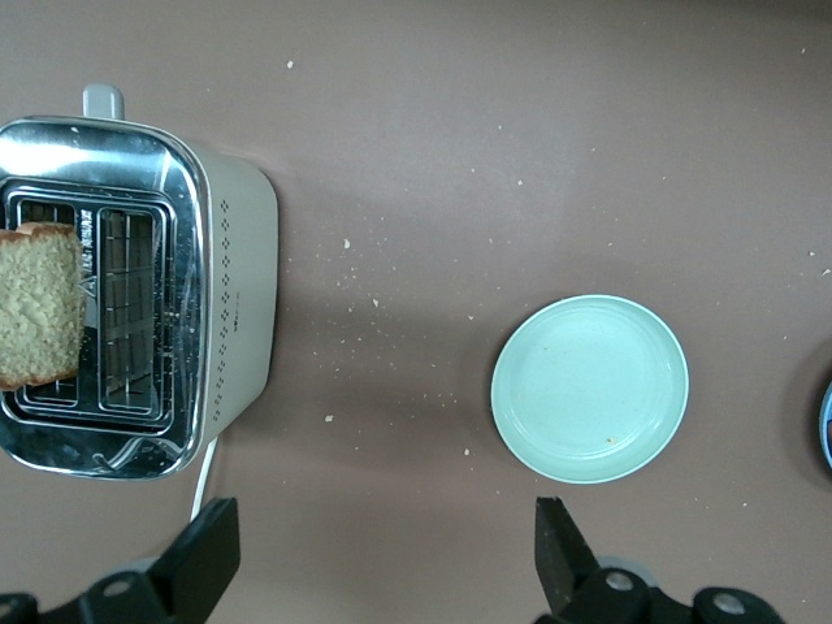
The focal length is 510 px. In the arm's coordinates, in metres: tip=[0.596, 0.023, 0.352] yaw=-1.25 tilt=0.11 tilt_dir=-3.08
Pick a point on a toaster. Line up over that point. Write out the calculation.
Toaster: at (131, 293)
Spot straight below the gripper: (420, 310)
Error right in the image ≈ -0.200 m
Error up in the image ≈ 0.045 m
Image right, in the arm's axes = (cos(yaw), sin(yaw)) = (cos(-1.25), sin(-1.25)) = (0.315, -0.949)
Image up, in the arm's axes = (-sin(yaw), cos(yaw)) = (0.949, 0.315)
Move = error right · image right + error up · image up = -0.200 · (0.315, -0.949) + 0.045 · (0.949, 0.315) = (-0.020, 0.204) m
New position = tip + move = (0.596, 0.023) + (-0.020, 0.204) = (0.576, 0.227) m
Distance to move = √((-0.020)² + 0.204²) = 0.205 m
Lined up before the move (within 0.02 m)? 0.205 ≥ 0.02, so no
